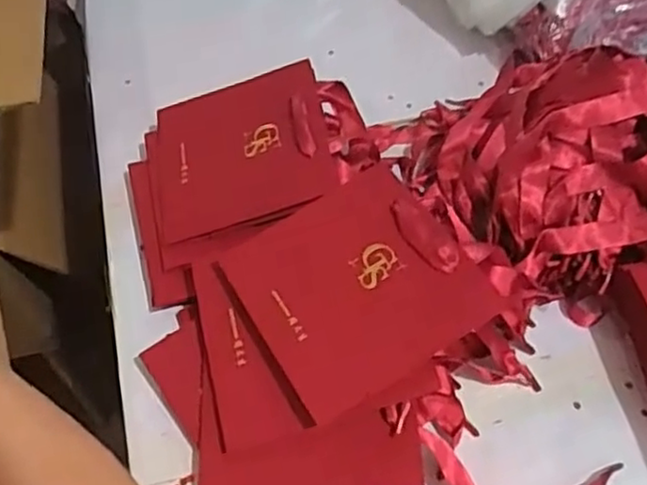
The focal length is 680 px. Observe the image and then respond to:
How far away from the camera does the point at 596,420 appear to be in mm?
471

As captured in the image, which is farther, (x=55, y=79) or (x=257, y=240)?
(x=55, y=79)

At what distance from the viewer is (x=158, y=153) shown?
57.1 centimetres

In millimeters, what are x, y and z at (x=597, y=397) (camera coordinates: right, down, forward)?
(194, 109, 482)

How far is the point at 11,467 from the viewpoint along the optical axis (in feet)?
0.990

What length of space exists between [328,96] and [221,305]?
0.655 ft

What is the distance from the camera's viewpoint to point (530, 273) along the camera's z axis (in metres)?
0.498

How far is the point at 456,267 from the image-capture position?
44.1 cm

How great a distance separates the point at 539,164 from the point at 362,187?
138mm

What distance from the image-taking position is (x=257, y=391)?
1.450ft

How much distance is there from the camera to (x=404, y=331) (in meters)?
0.427

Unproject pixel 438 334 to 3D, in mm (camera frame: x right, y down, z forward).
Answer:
(71, 57, 423)

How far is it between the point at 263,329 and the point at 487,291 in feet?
0.479

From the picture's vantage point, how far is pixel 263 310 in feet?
1.489

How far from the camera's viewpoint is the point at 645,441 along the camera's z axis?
465 mm

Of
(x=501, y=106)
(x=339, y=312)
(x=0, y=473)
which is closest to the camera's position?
(x=0, y=473)

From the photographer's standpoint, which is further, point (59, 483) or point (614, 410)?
point (614, 410)

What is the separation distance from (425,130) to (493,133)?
7.0 cm

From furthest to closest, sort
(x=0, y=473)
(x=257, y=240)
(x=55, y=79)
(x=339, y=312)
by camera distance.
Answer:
(x=55, y=79) > (x=257, y=240) > (x=339, y=312) > (x=0, y=473)

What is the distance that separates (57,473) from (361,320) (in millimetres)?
202

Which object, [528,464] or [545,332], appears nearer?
[528,464]

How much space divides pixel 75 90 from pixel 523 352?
795 millimetres

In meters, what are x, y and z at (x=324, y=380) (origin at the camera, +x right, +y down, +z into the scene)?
(0.001, 0.085, 0.421)
